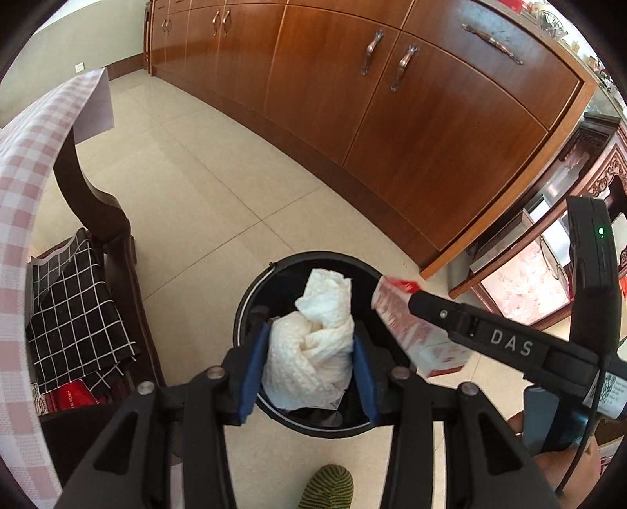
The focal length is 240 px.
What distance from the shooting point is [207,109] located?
0.93 m

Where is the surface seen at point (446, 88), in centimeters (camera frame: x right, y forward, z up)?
(29.8, 33.7, 38.1)

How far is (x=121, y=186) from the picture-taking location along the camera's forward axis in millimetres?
604

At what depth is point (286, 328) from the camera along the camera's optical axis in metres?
0.10

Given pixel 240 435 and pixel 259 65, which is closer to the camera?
pixel 240 435

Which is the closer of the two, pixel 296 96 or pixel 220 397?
pixel 220 397

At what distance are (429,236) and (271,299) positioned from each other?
19.21 inches

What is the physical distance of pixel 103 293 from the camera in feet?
1.09

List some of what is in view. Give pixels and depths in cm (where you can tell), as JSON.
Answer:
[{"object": "black round trash bin", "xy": [250, 294], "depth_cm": 27.9}, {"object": "long wooden cabinet", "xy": [392, 98], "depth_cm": 44.0}, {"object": "pink checked cloth", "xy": [23, 165]}, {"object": "black grid cushion", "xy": [74, 309]}, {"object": "crumpled white paper towel", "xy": [313, 345], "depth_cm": 9.9}, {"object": "carton", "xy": [415, 333]}]

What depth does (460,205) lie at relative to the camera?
0.48m

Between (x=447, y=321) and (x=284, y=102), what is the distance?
2.660ft

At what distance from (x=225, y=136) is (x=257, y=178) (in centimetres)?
30.9

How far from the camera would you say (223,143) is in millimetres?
798

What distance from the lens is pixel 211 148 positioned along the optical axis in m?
0.77

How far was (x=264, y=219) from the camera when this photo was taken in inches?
25.81

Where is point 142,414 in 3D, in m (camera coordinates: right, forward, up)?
(-0.050, 0.049, -0.045)

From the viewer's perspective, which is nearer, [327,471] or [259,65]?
[327,471]
